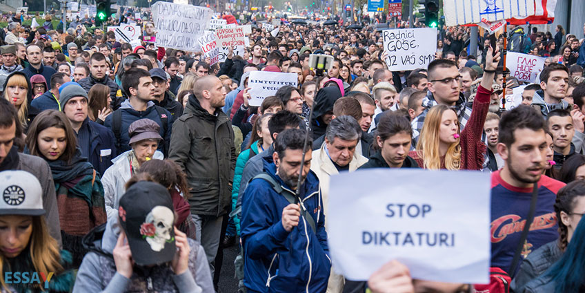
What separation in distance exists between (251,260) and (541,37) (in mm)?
20156

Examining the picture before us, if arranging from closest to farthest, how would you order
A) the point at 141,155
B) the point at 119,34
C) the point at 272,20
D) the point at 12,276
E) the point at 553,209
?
the point at 12,276 < the point at 553,209 < the point at 141,155 < the point at 119,34 < the point at 272,20

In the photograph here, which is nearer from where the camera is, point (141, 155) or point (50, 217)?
point (50, 217)

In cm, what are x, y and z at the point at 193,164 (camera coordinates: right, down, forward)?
(-92, 17, 648)

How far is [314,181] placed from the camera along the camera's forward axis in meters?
4.85

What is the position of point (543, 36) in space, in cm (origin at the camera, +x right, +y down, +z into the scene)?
(824, -359, 2297)

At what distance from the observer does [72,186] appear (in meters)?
4.78

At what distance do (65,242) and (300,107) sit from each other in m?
3.71

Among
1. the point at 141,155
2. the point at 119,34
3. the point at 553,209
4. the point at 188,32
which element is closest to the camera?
the point at 553,209

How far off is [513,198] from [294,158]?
1401 millimetres

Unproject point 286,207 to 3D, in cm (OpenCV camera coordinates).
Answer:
(-3, 36, 412)

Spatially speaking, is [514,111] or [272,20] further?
[272,20]

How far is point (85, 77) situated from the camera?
1120cm

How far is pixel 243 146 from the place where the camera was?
7324mm

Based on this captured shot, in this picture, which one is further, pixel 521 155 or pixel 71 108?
pixel 71 108

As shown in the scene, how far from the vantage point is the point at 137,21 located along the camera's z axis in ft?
184

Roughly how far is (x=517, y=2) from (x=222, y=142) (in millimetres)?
3749

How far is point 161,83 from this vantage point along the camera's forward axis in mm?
8797

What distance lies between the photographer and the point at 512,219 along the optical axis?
12.4 ft

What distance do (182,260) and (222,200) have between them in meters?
3.47

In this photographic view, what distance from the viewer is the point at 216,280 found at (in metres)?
6.82

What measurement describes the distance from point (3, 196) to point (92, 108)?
480 centimetres

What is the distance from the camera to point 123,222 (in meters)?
3.00
